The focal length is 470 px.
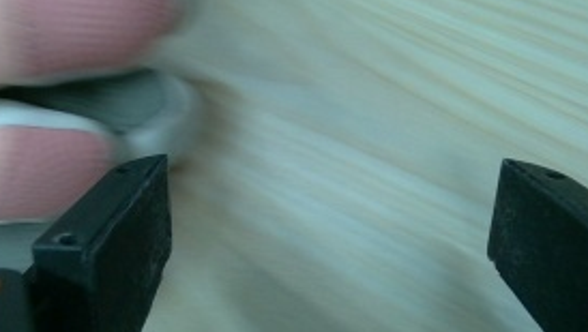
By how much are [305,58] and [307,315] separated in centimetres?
8.0

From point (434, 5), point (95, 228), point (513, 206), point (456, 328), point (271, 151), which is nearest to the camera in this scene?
point (95, 228)

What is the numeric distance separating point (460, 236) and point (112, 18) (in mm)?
97

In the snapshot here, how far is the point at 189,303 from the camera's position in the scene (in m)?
0.119

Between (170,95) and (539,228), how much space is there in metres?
0.093

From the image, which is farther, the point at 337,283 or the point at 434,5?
the point at 434,5

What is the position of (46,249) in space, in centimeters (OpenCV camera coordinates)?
(-3.3, 1.1, 6.2)

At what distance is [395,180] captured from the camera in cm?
13.0

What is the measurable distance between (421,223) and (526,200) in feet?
0.135

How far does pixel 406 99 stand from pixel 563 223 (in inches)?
2.88

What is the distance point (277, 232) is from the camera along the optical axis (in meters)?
0.126

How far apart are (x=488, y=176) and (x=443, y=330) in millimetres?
44

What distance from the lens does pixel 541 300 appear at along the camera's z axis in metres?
0.081

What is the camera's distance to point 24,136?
90 millimetres

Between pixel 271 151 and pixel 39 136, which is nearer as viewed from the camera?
pixel 39 136

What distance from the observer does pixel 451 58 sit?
148mm

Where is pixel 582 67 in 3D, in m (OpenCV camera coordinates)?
(0.089, -0.031, 0.144)

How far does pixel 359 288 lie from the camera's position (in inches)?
4.64

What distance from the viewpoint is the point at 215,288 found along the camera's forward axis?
0.120 m

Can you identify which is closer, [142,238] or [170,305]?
[142,238]

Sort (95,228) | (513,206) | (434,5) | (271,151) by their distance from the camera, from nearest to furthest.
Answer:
(95,228), (513,206), (271,151), (434,5)

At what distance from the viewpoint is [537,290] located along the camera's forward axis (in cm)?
8.3

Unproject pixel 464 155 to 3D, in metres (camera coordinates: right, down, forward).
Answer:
(0.048, -0.003, 0.133)
